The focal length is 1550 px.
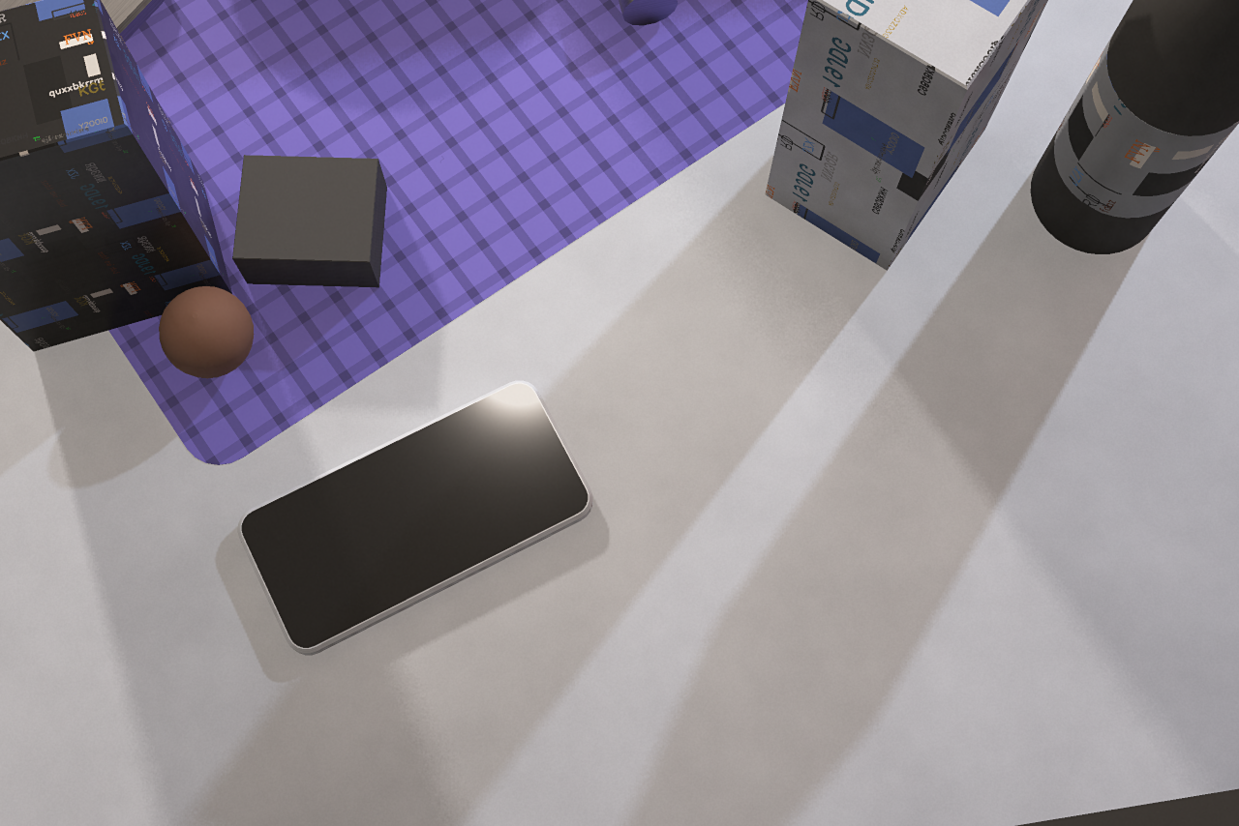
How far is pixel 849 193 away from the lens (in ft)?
2.172

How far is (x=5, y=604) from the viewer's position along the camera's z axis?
65.4cm

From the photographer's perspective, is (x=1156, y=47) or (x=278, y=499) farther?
(x=278, y=499)

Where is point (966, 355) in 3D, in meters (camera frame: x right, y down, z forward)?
(0.155, -0.026, 0.690)

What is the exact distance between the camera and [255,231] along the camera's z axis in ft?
2.210

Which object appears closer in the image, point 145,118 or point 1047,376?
point 145,118

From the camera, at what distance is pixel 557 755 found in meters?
0.637

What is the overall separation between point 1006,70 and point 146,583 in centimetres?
41.9

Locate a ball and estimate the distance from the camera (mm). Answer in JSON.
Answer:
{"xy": [206, 332], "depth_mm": 650}

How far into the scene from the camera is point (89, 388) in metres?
0.683

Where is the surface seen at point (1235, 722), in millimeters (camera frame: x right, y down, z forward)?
(256, 129, 642)

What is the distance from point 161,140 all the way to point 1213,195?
468 mm

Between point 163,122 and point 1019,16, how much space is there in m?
0.343

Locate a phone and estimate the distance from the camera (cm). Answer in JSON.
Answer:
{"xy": [413, 516], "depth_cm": 65.8}

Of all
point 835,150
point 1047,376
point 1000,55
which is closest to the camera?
point 1000,55

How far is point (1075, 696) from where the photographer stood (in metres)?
0.645

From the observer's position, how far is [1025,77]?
0.732 metres

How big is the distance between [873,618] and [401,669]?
200 mm

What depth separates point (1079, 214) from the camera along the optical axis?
26.71 inches
